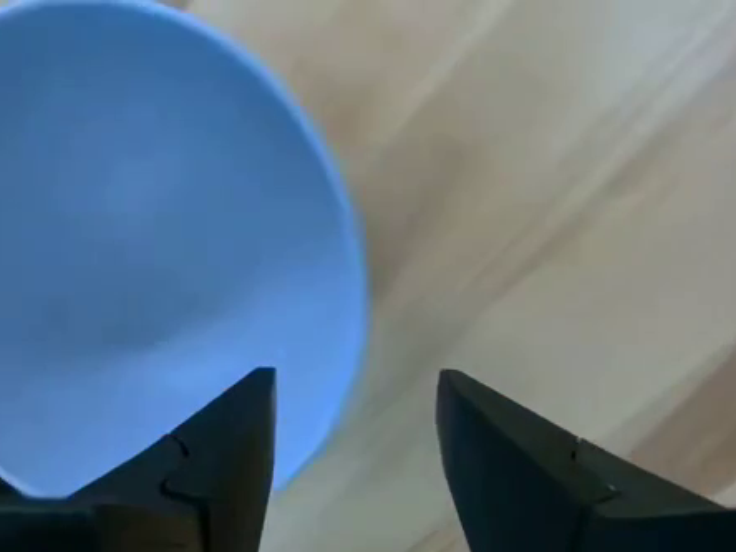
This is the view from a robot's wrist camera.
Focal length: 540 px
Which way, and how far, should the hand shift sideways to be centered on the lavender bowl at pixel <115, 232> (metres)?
About 0.086 m left.
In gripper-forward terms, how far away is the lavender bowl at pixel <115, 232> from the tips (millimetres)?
101 mm forward.
